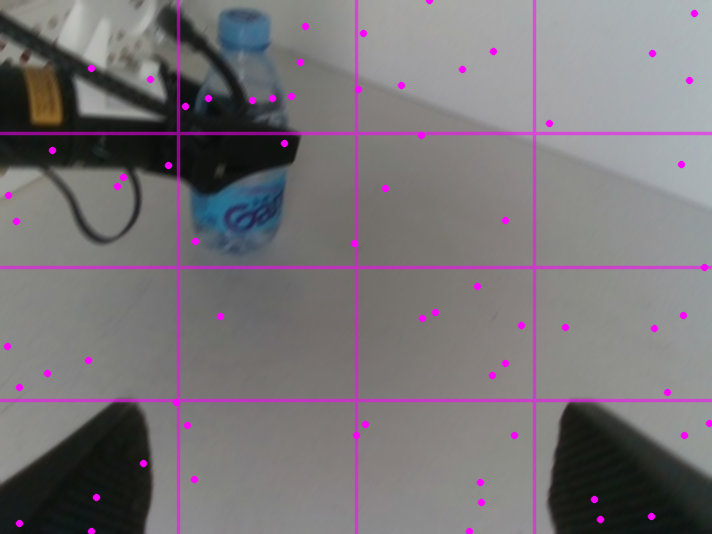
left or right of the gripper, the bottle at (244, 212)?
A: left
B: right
A
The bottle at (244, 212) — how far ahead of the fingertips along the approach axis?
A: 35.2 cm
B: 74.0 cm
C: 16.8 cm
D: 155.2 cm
A
